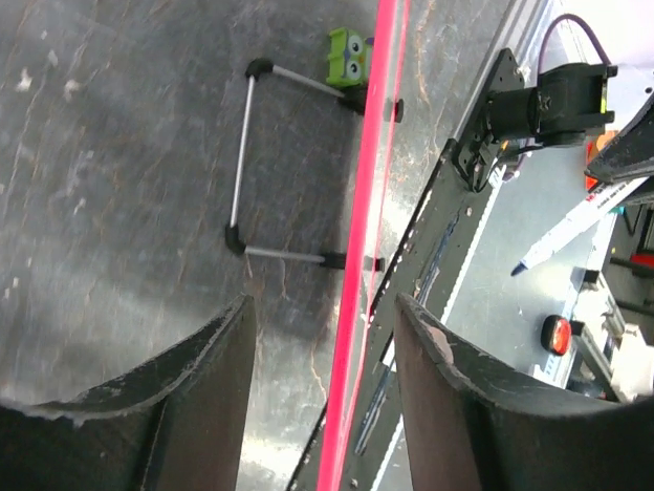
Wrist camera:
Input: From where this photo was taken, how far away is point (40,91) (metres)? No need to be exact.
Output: approximately 0.27m
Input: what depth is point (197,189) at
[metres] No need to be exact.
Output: approximately 0.34m
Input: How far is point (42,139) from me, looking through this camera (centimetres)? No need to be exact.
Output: approximately 27cm
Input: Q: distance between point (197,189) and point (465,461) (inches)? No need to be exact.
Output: approximately 12in
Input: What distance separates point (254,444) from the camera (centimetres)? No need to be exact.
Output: approximately 39cm
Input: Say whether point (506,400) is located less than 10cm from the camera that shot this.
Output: yes
